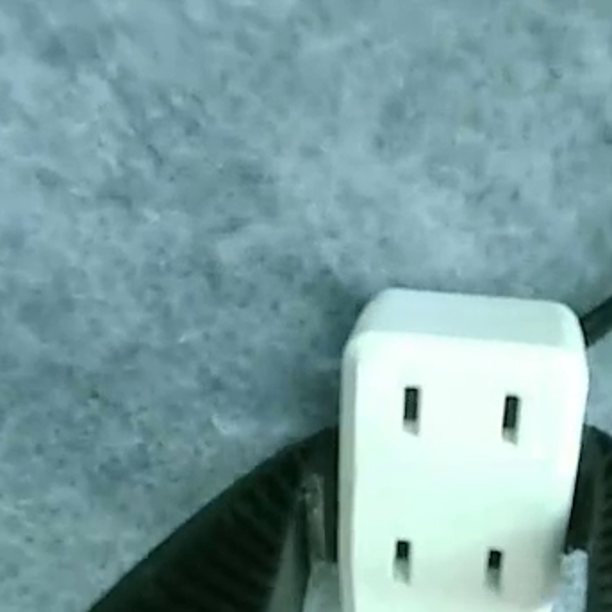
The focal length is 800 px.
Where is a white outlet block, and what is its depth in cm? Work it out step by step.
Pixel: (461, 473)
Edges: (340, 476), (573, 495)
Size in the image = √((573 - 340)² + (495 - 476)²) = 234 px
Physical size ≈ 3.0 cm
Depth = focal length · physical size / size in the image = 800 · 3.0 / 234 = 10.3 cm
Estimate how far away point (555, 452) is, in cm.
10.0
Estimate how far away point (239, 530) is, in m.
0.095
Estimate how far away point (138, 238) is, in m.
0.109
